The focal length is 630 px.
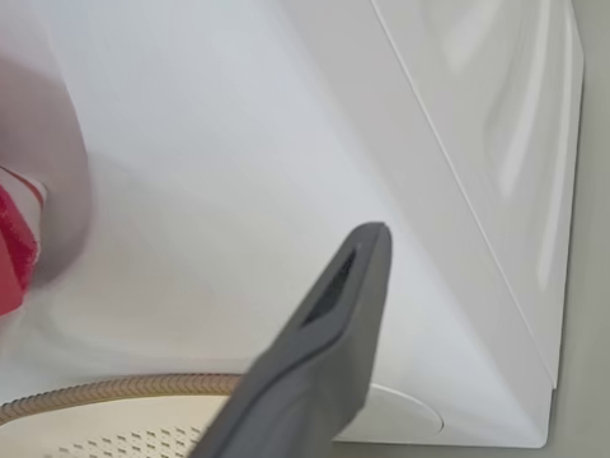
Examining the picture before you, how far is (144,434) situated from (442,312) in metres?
0.257

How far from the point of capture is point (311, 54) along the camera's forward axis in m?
0.194

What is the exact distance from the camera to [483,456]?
0.434 metres

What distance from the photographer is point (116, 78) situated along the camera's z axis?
22.5 cm

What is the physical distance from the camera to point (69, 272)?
1.201ft

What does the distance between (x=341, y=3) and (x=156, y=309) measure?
21.4 centimetres

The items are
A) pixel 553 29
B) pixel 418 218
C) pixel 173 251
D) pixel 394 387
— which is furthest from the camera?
pixel 553 29

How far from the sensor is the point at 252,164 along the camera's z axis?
0.240 m

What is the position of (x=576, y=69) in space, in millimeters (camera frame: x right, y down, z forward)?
(265, -157, 572)

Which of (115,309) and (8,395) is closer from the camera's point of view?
(115,309)

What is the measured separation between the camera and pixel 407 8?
246mm

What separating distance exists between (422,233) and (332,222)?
36 millimetres

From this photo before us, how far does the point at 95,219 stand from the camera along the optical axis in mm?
310

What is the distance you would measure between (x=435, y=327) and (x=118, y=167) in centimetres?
15.2

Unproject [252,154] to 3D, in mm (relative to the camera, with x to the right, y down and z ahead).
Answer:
(-18, -27, 235)

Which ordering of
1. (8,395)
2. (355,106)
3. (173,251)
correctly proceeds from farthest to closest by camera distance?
(8,395) → (173,251) → (355,106)

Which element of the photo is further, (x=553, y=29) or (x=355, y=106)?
(x=553, y=29)

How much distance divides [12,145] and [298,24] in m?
0.176

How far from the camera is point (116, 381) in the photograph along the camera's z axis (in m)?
0.467

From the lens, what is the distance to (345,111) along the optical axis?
0.208m

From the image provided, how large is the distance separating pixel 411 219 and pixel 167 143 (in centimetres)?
9.3

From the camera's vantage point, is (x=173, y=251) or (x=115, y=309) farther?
(x=115, y=309)

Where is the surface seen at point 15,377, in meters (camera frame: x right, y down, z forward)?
(-0.198, 0.102, 0.536)
